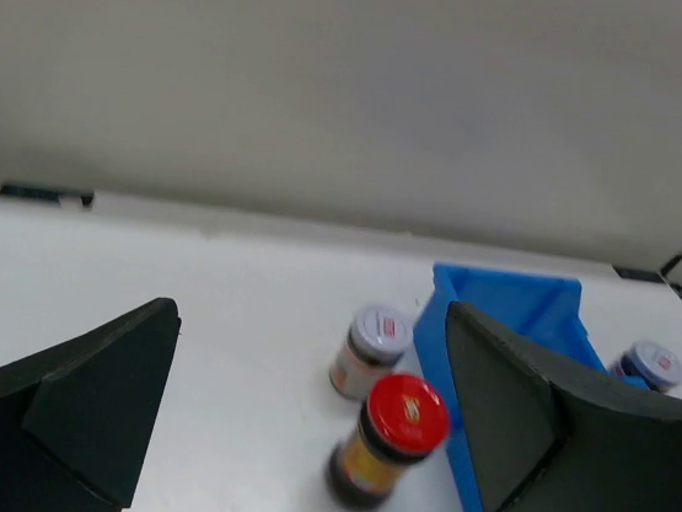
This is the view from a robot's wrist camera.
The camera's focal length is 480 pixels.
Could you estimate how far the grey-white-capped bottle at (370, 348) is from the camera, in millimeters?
About 467 millimeters.

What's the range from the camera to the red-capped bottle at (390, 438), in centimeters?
About 35.5 centimeters.

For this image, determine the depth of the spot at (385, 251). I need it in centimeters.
About 72.4 centimeters.

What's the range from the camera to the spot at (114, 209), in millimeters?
About 620 millimeters.

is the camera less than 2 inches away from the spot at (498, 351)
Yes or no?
No.

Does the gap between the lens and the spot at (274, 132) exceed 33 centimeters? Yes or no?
Yes.

